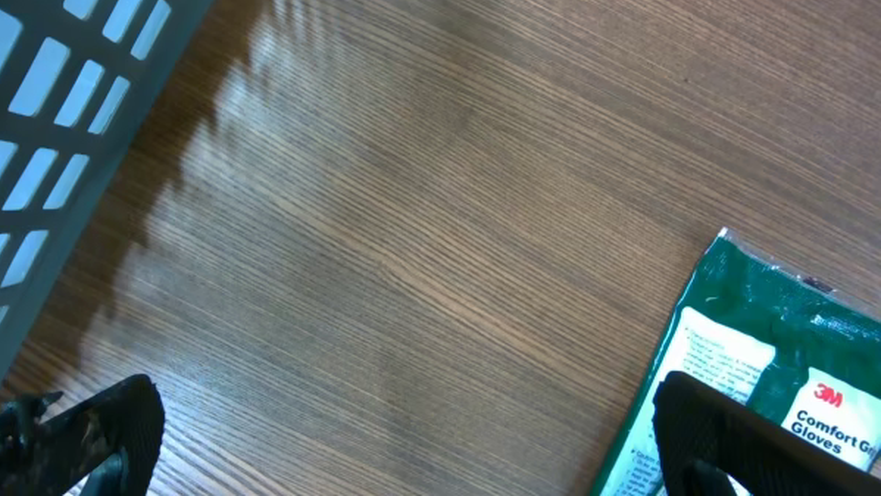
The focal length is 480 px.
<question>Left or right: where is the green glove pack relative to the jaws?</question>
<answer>Right, as far as I can tell.</answer>
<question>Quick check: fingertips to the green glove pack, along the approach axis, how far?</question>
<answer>The green glove pack is 5.1 inches ahead.</answer>
